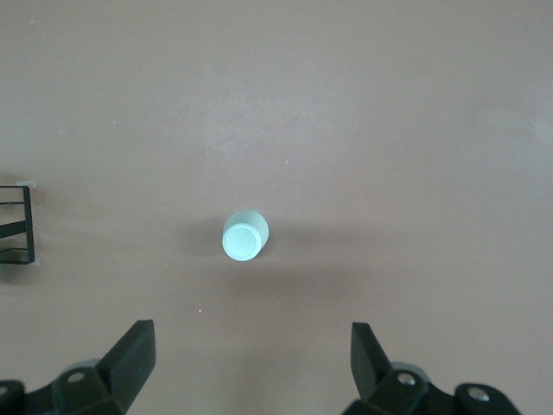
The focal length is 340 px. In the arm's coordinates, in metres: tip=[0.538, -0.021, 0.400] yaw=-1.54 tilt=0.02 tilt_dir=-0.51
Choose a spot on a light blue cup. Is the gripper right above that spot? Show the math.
Light blue cup: at (246, 228)
Spot straight below the gripper: (267, 220)
Offset right in the image: about -0.029 m
Offset up in the image: about 0.000 m
Image right, in the arm's axes = (cos(yaw), sin(yaw)) = (cos(-1.54), sin(-1.54)) = (0.031, -1.000)
Image up, in the arm's axes = (-sin(yaw), cos(yaw)) = (1.000, 0.031)
Move = offset right * image right + offset up * image up = -0.029 * (0.031, -1.000) + 0.000 * (1.000, 0.031) = (-0.001, 0.029) m
Goal = tip + move = (0.538, -0.021) + (-0.001, 0.029) = (0.537, 0.008) m
Length of the move = sqrt((-0.001)^2 + 0.029^2) = 0.029 m
Lined up (within 0.02 m)? 0.029 >= 0.02, so no
